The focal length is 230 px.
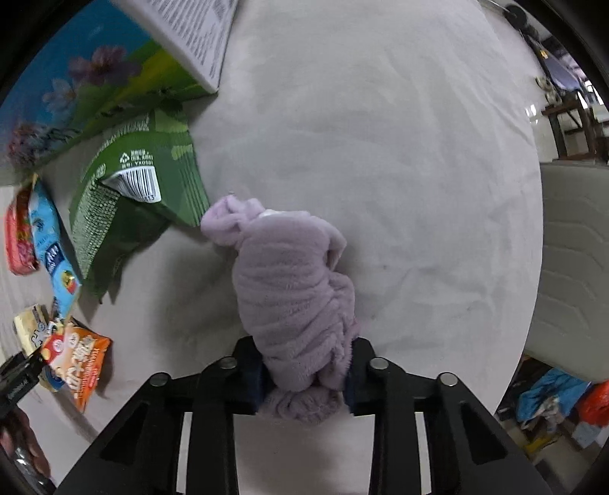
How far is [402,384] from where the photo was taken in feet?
0.216

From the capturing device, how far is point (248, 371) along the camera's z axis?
75 mm

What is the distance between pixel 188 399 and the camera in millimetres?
63

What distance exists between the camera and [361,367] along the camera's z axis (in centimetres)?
7.8

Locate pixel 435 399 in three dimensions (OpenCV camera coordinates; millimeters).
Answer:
(45, 49, 60)

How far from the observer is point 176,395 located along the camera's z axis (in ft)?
0.204

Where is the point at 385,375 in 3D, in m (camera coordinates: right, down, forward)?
(0.028, 0.041, 0.071)

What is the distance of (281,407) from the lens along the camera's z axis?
0.079 m

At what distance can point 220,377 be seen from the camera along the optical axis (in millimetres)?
69

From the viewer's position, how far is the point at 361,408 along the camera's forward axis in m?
0.065

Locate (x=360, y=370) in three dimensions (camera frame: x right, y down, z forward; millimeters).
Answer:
(21, 41, 77)

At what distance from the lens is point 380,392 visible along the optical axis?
6.7 centimetres
